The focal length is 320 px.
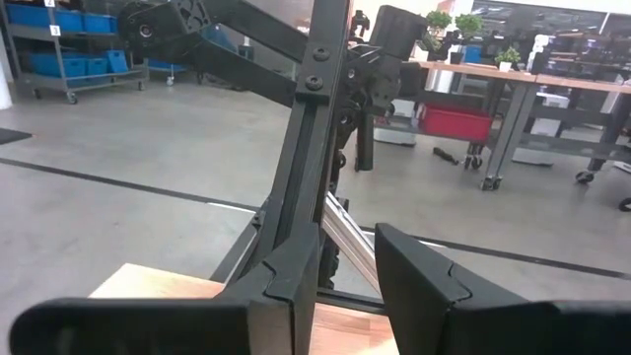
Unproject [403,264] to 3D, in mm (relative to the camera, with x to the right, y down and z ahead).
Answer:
(22, 21, 79)

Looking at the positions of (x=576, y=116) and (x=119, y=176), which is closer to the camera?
(x=119, y=176)

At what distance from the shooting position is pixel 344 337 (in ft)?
0.90

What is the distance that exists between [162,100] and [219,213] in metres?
3.40

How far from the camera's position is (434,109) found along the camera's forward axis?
8.915 feet

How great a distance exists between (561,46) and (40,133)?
187.04 inches

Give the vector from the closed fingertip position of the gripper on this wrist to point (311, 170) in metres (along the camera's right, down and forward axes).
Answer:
(-0.013, -0.023, 0.049)

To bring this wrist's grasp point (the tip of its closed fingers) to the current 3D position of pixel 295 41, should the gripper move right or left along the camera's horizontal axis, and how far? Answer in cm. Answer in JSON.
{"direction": "left", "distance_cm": 2.4}

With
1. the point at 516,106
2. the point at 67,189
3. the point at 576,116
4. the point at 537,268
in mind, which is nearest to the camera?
the point at 537,268

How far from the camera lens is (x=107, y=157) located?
266.8cm

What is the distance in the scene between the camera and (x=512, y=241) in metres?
2.12

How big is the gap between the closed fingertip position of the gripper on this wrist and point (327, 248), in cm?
17.3

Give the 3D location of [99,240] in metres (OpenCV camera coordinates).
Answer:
(-1.160, 0.327, 1.689)

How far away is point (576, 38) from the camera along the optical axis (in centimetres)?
266.0

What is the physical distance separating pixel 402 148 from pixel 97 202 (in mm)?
3031

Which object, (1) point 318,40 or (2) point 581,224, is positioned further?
(2) point 581,224

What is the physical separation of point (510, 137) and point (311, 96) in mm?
3064

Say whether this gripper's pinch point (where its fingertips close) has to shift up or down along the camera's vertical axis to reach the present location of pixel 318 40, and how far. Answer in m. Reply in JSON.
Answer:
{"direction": "up", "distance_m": 0.094}

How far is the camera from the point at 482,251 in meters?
1.99

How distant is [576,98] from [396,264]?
12.555ft

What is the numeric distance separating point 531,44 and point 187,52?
131.75 inches

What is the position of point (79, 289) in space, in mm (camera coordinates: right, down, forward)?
(-1031, 481, 1375)

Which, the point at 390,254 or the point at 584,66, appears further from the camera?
the point at 584,66

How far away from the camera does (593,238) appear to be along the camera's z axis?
89.56 inches

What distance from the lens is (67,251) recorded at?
157.6 centimetres

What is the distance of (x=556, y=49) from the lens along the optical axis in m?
2.71

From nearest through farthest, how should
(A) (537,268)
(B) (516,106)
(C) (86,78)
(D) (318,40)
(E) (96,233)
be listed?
(D) (318,40) → (E) (96,233) → (A) (537,268) → (B) (516,106) → (C) (86,78)
